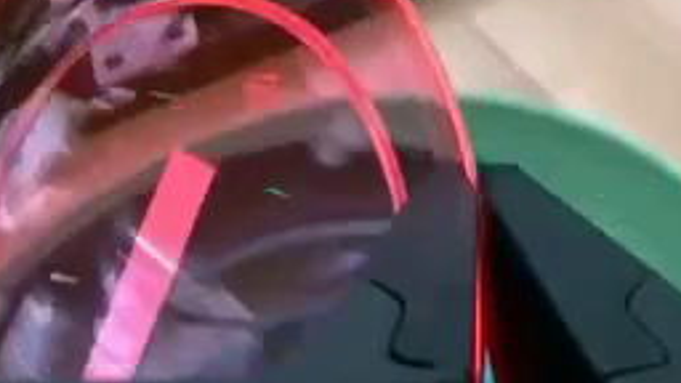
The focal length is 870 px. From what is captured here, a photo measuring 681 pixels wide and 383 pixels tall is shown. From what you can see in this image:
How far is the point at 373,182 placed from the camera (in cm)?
12.9

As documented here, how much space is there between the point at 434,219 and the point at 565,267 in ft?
0.052

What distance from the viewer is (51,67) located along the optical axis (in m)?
0.155

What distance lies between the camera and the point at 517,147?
242mm

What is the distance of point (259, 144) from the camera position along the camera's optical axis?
0.139 metres

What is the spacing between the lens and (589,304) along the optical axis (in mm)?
70

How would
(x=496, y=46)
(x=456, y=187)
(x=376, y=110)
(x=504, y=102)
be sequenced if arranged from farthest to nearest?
(x=496, y=46)
(x=504, y=102)
(x=376, y=110)
(x=456, y=187)

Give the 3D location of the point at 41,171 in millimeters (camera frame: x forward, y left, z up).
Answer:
(155, 52, 4)

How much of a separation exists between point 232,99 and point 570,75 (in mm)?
208

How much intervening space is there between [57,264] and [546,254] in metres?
0.098

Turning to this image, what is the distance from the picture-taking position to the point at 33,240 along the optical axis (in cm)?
15.4

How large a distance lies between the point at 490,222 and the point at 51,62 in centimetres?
9.8

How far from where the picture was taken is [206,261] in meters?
0.139

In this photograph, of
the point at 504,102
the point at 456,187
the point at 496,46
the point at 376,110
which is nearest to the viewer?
the point at 456,187

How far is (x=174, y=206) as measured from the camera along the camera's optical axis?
144mm

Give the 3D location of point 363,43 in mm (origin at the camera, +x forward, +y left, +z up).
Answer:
(130, -4, 23)

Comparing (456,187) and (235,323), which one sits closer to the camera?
(456,187)

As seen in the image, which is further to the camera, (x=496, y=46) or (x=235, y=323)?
(x=496, y=46)

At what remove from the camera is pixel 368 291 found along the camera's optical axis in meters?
0.074

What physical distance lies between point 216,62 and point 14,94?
0.040 meters

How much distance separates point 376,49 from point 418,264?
2.29 inches

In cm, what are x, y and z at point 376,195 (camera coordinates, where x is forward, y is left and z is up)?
(12.8, -0.5, 0.0)
